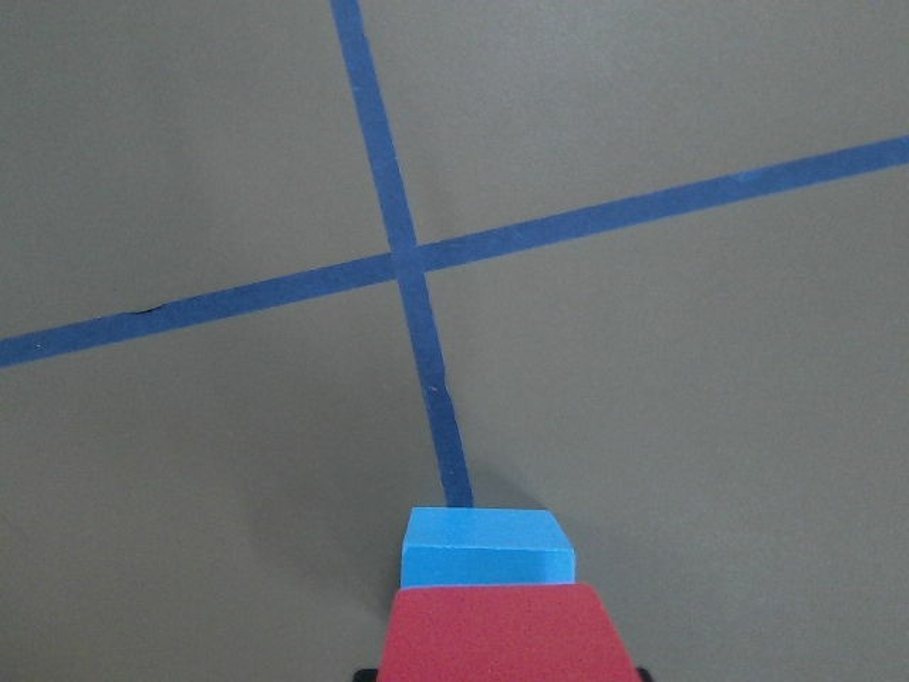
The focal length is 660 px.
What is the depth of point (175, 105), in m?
0.240
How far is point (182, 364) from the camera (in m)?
0.240
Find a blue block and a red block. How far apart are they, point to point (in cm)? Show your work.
Blue block: at (487, 549), depth ≈ 19.0 cm
Red block: at (504, 631), depth ≈ 14.5 cm
Offset in the image plane ≈ 0.4 cm
Depth offset = 19.0 − 14.5 = 4.5 cm
Straight-line distance = √(offset in the image plane² + depth offset²) = √(0.4² + 4.5²) = 4.5 cm
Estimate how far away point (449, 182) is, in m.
0.239
